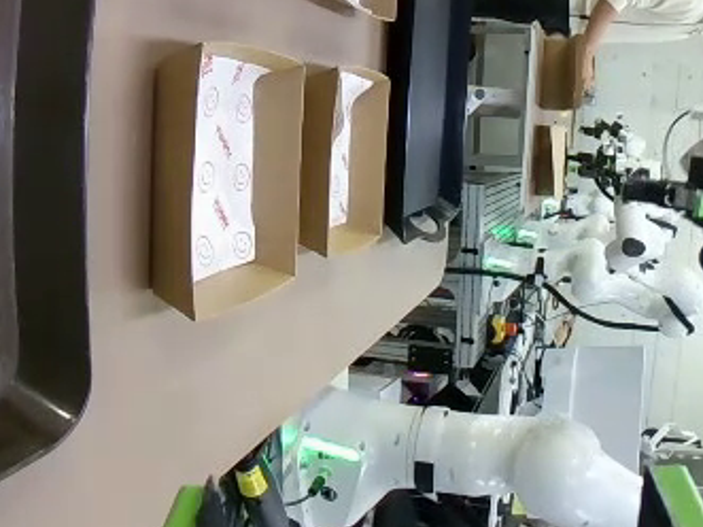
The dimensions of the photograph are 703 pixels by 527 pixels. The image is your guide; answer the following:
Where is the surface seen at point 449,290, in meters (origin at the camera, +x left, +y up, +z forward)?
(-0.343, -0.095, 2.705)

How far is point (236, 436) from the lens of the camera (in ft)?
1.745

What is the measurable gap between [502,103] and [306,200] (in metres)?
2.091

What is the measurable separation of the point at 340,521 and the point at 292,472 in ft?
0.458

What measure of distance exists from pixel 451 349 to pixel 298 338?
2.078 metres

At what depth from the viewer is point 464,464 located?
3.205 feet

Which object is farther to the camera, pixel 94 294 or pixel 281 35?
pixel 281 35

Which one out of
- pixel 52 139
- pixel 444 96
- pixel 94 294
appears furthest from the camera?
pixel 444 96

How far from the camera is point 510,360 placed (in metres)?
2.863

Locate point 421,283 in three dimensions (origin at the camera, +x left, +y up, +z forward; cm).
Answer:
(-9.3, -2.7, 102.8)

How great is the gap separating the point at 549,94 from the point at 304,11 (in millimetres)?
2093

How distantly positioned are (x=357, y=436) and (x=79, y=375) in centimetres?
71.8

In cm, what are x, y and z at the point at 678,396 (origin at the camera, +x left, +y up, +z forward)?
(-190.9, -80.1, 420.8)

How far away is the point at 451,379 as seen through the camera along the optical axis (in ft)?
9.311

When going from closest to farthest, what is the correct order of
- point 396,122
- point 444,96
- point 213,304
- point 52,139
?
point 52,139 → point 213,304 → point 396,122 → point 444,96

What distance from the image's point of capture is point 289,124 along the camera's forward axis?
506 millimetres

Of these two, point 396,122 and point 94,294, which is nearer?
point 94,294

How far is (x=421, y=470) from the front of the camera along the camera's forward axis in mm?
992

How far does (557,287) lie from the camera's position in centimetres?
272.3

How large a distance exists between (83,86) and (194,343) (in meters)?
0.209

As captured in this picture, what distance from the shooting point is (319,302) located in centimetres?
67.2

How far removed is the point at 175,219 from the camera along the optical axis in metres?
0.405

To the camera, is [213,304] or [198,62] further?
[213,304]
